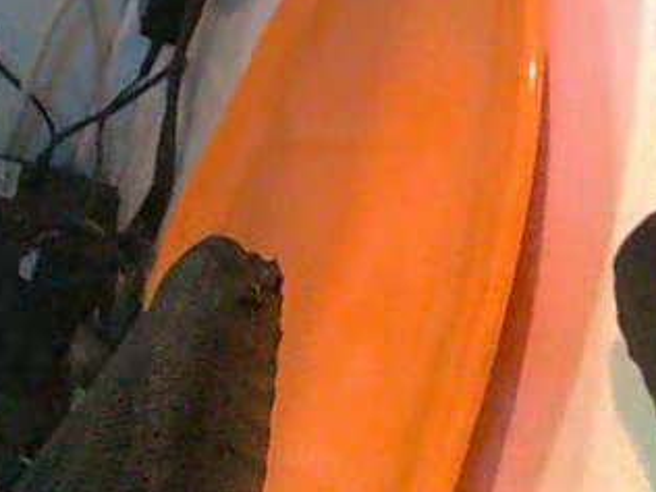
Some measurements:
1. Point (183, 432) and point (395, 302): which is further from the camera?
point (395, 302)
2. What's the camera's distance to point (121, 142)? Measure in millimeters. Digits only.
605
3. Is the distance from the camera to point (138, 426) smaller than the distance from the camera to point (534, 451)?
yes
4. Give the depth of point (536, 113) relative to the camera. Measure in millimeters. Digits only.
141
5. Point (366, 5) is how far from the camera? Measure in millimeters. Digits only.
244
